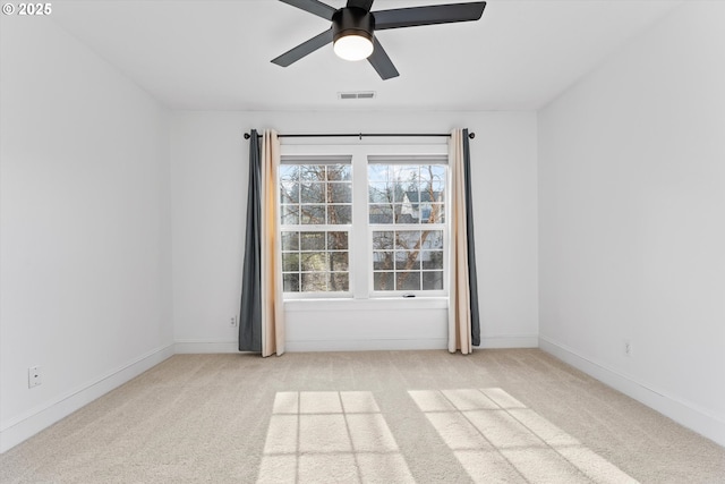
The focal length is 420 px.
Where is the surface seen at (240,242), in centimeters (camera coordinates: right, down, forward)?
(-126, 0, 435)

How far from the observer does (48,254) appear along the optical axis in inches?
103

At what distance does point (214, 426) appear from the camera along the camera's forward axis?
258 cm

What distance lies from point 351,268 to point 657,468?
3017 mm

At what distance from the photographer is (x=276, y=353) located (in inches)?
165

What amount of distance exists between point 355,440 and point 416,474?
0.48 metres

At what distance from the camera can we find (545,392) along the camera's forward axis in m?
3.12

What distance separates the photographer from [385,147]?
444 cm

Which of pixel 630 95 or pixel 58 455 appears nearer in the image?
pixel 58 455

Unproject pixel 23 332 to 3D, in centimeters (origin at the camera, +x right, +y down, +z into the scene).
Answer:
(-194, 52, 240)

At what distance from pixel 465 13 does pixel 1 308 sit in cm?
290

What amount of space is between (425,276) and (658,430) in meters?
2.49

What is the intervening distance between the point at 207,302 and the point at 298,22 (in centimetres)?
289

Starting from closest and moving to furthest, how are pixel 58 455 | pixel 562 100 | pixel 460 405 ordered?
1. pixel 58 455
2. pixel 460 405
3. pixel 562 100

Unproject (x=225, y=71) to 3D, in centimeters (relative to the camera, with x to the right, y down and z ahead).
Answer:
(-111, -138, 340)

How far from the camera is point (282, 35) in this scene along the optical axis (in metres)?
2.83

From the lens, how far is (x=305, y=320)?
4.38 metres

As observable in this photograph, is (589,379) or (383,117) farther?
(383,117)

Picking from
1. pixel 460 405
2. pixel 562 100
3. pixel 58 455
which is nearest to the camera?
pixel 58 455

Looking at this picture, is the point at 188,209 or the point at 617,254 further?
the point at 188,209

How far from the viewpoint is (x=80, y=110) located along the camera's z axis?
2.94m

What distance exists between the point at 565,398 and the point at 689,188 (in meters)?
1.59

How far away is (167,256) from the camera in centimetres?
421
